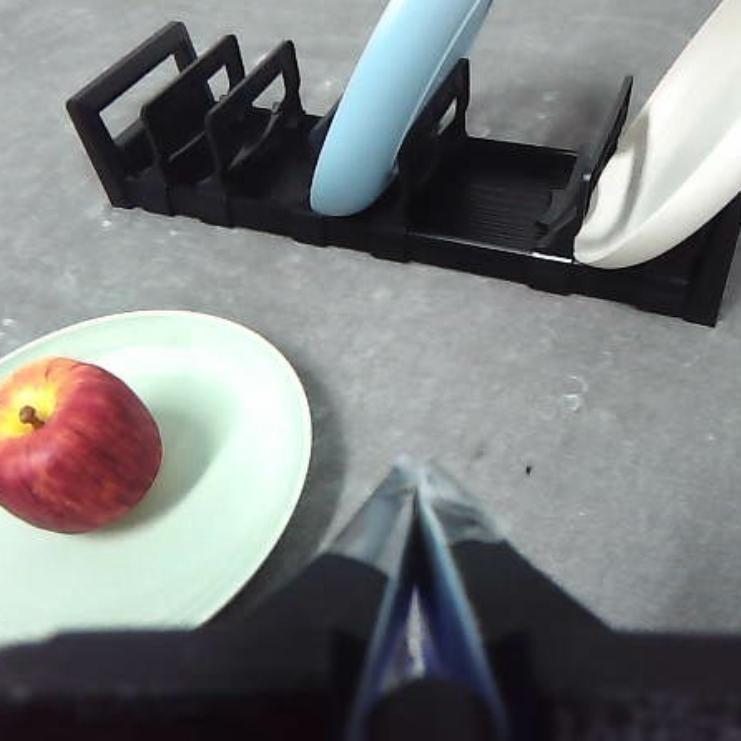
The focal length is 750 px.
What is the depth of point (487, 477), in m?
0.344
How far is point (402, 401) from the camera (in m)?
0.380
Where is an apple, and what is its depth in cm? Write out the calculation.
Location: (65, 449)
Edges: (1, 383), (127, 509)
Size in pixels = √((127 − 1)² + (509 − 383)²) = 178 px
True size ≈ 7.5 cm
Distance from the camera = focal length × true size ÷ size in pixels = 750 × 7.5 ÷ 178 = 31.6 cm
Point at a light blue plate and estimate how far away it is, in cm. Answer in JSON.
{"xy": [427, 27], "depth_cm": 32.7}
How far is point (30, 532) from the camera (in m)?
0.341
